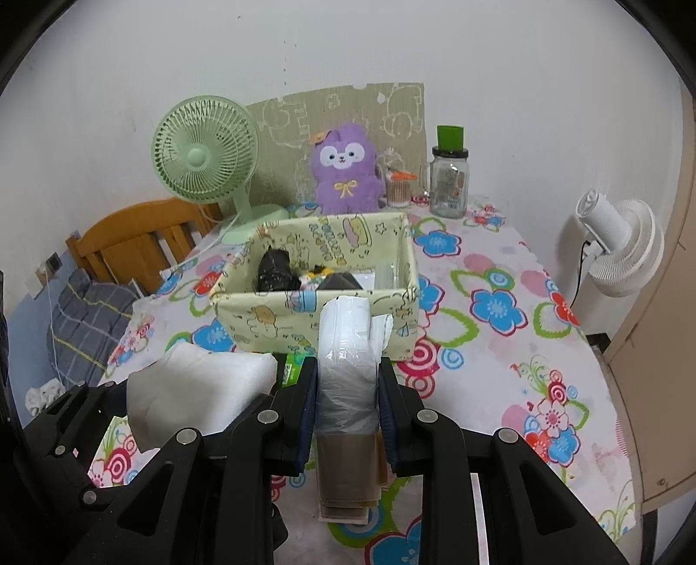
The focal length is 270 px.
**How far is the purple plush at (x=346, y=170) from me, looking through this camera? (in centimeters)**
Around 48.1 centimeters.

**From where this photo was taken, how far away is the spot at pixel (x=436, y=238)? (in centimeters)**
Around 44.4 centimeters.

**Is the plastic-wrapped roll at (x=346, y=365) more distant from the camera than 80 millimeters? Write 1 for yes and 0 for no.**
1

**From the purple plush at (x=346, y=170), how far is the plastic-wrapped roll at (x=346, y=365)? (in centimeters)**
Around 46.5 centimeters.

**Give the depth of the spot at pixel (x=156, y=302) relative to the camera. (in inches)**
Around 16.4 inches.

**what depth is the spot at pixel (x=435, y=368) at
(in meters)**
Around 0.256 meters.

